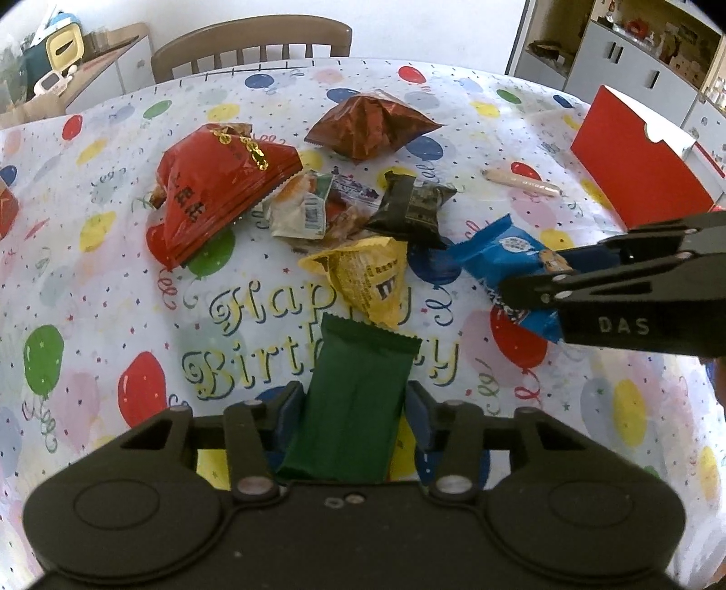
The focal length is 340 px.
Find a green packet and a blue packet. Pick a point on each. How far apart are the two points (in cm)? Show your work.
Green packet: pixel (344, 439), depth ≈ 13.3 cm
Blue packet: pixel (500, 250), depth ≈ 17.9 cm
Difference across the image ≈ 12.3 cm
Depth difference = 17.9 - 13.3 = 4.6 cm
Total distance = √(difference across the image² + depth difference²) = √(12.3² + 4.6²) = 13.1 cm
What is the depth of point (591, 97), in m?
1.56
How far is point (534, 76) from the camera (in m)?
2.02
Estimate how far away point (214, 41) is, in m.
0.52
